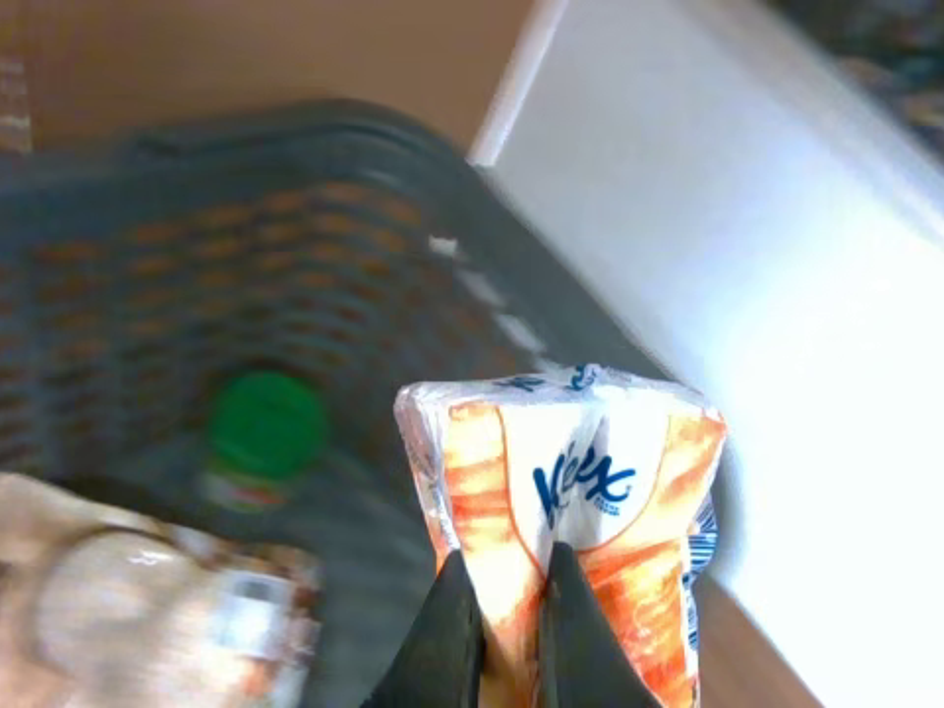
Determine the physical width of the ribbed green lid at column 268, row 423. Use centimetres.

Approximately 6.8 cm.

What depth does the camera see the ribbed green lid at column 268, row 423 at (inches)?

15.6 in.

